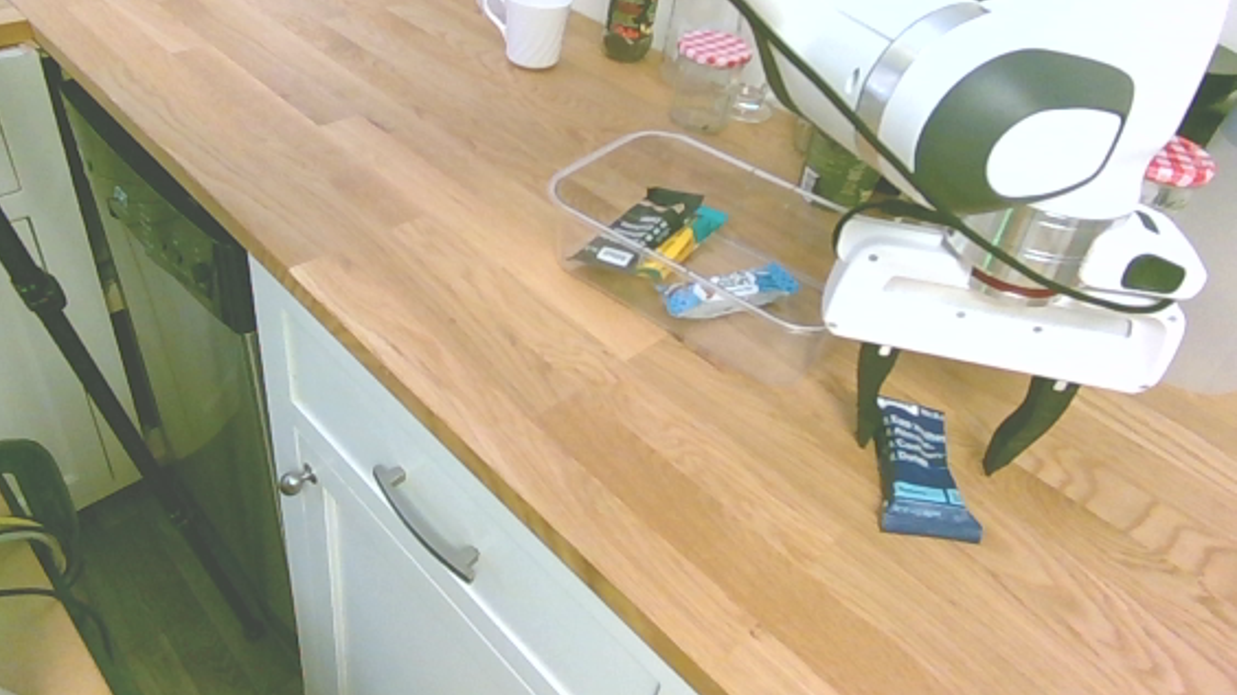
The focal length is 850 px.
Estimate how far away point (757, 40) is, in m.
0.49
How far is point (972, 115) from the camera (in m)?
0.37
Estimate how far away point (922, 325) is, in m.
0.53
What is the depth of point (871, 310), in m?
0.54
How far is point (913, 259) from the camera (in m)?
0.51
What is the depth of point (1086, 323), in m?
0.50
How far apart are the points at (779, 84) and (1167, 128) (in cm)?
18.8
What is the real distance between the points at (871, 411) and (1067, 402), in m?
0.12
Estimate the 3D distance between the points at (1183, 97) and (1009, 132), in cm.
11.0
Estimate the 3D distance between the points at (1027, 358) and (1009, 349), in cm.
1.2
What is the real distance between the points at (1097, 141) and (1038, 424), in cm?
23.8
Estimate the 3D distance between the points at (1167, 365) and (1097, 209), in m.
0.13
